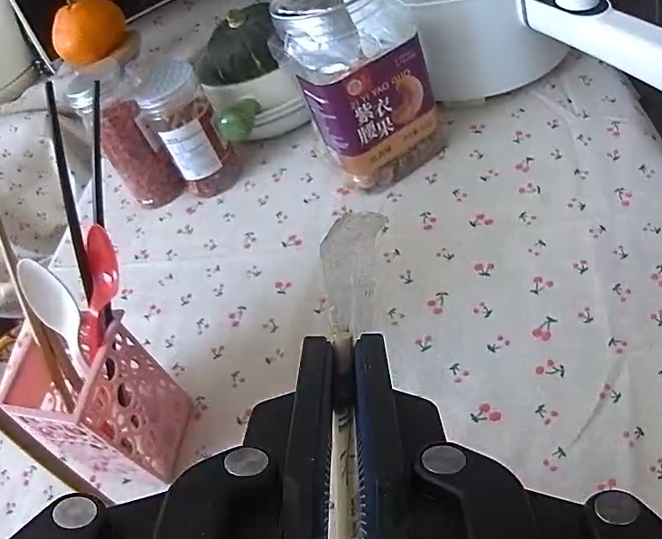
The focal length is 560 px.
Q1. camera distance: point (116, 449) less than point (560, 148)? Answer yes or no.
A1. yes

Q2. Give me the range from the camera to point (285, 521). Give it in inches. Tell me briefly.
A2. Looks like 2.9 inches.

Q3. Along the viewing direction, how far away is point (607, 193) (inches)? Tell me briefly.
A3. About 14.7 inches from the camera.

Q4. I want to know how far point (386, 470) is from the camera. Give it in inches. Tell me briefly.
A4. Estimated at 3.1 inches.

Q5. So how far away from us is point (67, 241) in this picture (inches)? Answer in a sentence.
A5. I'd say 21.8 inches.

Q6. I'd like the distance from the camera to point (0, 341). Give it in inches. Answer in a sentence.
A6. Point (0, 341) sits about 30.4 inches away.

